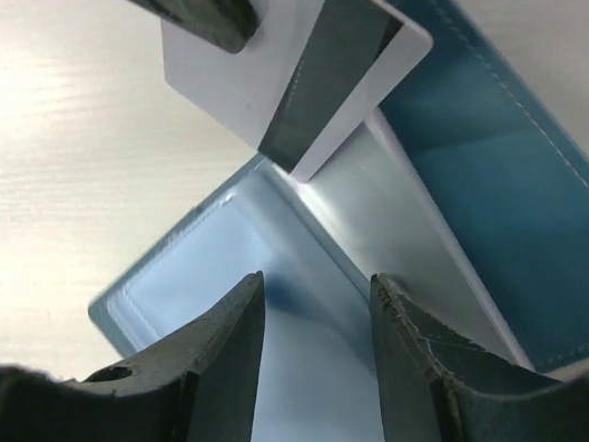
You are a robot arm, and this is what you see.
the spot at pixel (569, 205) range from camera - 10.9 centimetres
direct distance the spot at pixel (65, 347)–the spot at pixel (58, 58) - 10.9 centimetres
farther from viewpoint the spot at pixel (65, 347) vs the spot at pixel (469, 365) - the spot at pixel (65, 347)
